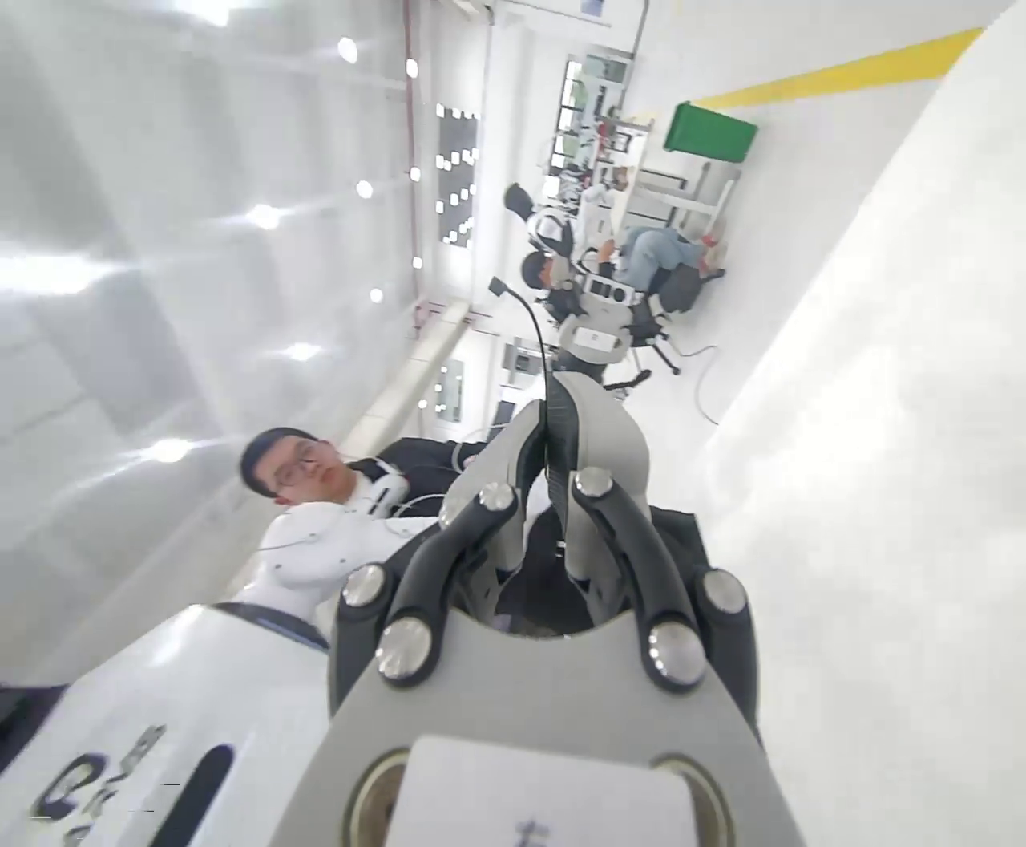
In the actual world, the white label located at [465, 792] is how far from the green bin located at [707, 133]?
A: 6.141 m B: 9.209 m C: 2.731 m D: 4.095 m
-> C
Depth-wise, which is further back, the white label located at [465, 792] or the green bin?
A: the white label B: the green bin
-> B
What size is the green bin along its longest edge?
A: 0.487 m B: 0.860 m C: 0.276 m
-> A
